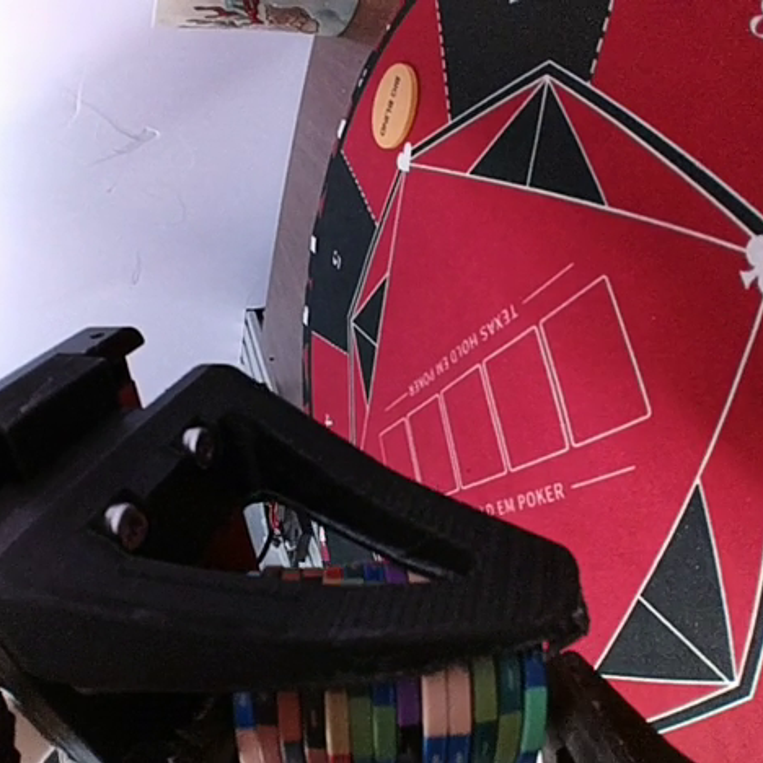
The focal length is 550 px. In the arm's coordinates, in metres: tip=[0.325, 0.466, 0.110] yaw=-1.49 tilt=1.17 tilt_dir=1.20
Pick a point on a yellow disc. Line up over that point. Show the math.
Yellow disc: pixel (395, 105)
Going straight down, the gripper lands at: (400, 683)
Gap right in the picture ≈ -0.158 m
Gap up in the picture ≈ 0.207 m
Picture right, in the arm's axes = (cos(yaw), sin(yaw)) = (cos(-1.49), sin(-1.49)) = (0.081, -0.997)
Picture up, in the arm's axes = (-sin(yaw), cos(yaw)) = (0.997, 0.081)
Move = gap right × picture right + gap up × picture up = -0.158 × (0.081, -0.997) + 0.207 × (0.997, 0.081) = (0.194, 0.174) m
Target = tip + move = (0.325, 0.466) + (0.194, 0.174) = (0.519, 0.640) m
Length of the move = √(0.194² + 0.174²) = 0.261 m
Lined up before the move (within 0.02 m)? 0.261 ≥ 0.02, so no
